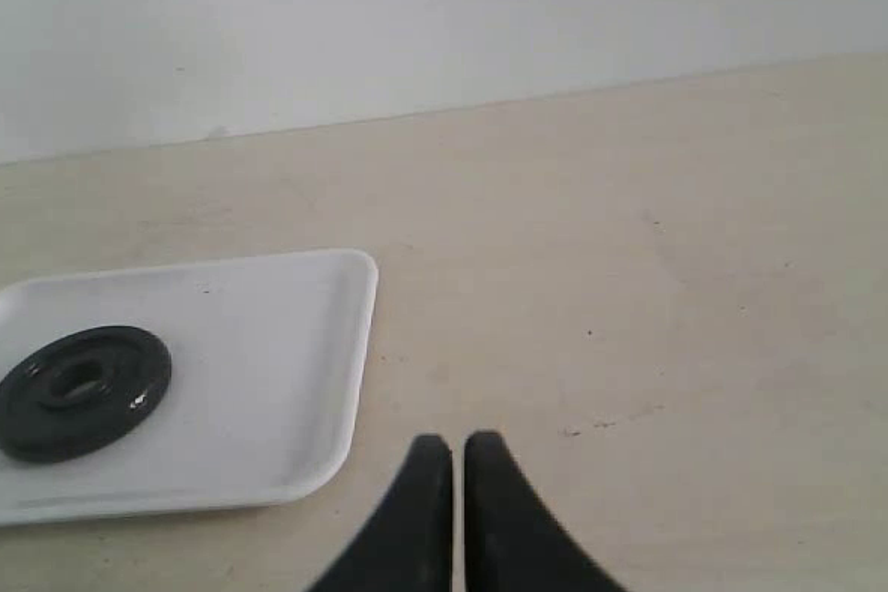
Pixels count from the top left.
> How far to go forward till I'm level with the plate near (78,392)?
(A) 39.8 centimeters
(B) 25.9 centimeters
(B)
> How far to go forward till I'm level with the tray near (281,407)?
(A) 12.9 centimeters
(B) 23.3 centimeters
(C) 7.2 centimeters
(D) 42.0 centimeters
(B)
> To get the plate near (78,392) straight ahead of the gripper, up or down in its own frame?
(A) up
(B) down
(B)
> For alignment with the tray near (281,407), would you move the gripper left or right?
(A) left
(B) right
(A)
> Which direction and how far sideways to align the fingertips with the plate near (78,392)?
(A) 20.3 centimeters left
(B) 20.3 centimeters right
(A)
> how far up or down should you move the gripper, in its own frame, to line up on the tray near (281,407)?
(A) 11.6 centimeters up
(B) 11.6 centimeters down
(B)
